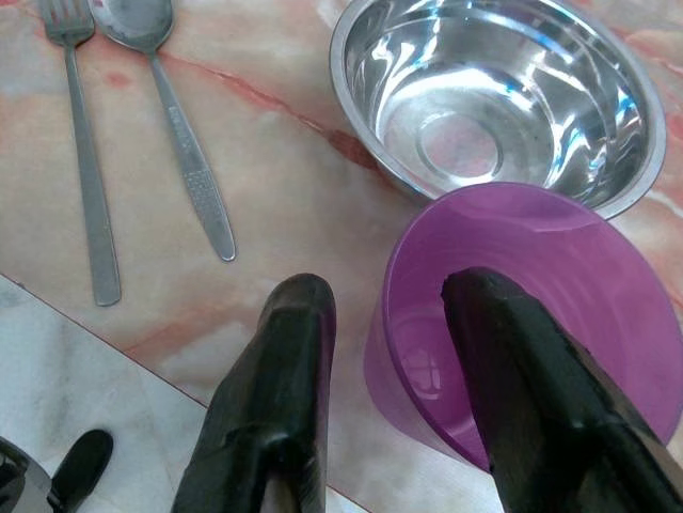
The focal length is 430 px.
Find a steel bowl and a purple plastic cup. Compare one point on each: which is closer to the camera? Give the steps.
Steel bowl: at (461, 93), depth ≈ 23.6 cm
Purple plastic cup: at (520, 230), depth ≈ 14.0 cm
Depths: 14.0 < 23.6
Closer to the camera: purple plastic cup
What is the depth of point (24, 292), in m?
0.178
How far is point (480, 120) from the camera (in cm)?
23.3
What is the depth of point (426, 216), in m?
0.116
